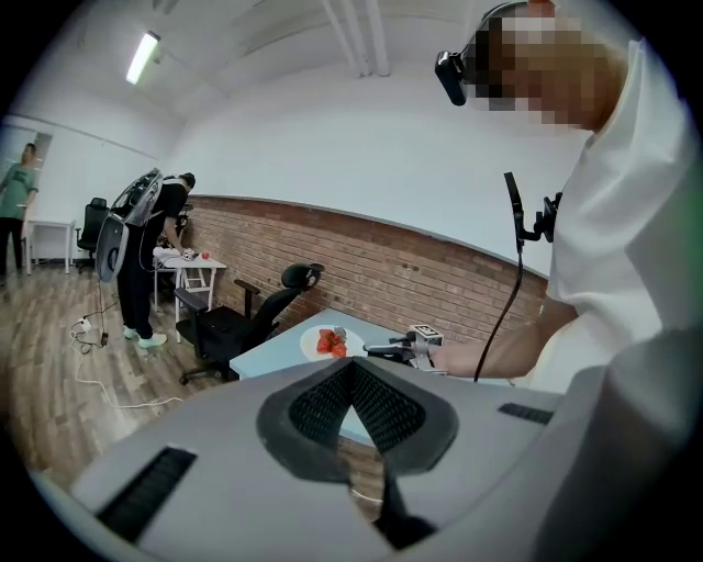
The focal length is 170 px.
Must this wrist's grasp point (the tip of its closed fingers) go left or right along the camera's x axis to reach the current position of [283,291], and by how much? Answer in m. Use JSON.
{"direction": "left", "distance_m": 0.314}

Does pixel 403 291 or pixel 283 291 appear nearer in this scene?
pixel 283 291

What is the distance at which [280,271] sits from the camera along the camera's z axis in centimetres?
127.7

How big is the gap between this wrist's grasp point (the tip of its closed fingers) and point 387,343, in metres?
0.274

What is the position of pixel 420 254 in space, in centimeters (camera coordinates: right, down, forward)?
(44.3, -15.2, 101.0)

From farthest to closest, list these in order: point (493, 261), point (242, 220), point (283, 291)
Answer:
point (242, 220) → point (493, 261) → point (283, 291)

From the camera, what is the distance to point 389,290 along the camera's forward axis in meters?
1.071

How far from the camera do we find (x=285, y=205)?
1.238m

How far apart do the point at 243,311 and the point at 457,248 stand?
6.060 ft

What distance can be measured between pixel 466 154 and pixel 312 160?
1.021 m

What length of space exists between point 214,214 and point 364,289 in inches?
71.72

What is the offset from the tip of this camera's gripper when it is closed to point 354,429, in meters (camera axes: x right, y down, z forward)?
(0.001, 0.328, 0.219)

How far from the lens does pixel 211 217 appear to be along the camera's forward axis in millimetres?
1496

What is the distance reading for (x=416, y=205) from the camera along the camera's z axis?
880mm

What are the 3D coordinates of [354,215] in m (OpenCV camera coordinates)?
(0.021, -0.387, 0.994)

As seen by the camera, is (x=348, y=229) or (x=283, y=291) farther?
(x=348, y=229)

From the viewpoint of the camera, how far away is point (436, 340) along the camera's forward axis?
361mm

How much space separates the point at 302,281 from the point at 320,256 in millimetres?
361

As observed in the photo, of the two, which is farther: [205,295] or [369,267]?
[205,295]

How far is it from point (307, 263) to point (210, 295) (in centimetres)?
108.7

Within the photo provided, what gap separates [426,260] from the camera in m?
1.002

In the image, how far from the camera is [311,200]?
3.402 feet

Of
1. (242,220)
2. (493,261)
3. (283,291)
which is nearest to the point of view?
(283,291)

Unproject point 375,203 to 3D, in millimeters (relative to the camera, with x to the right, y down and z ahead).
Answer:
(145, -445, 939)

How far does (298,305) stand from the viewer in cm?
124.7

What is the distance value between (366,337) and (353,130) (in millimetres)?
1366

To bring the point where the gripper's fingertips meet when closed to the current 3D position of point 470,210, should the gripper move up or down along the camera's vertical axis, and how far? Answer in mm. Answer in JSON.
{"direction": "up", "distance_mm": 445}
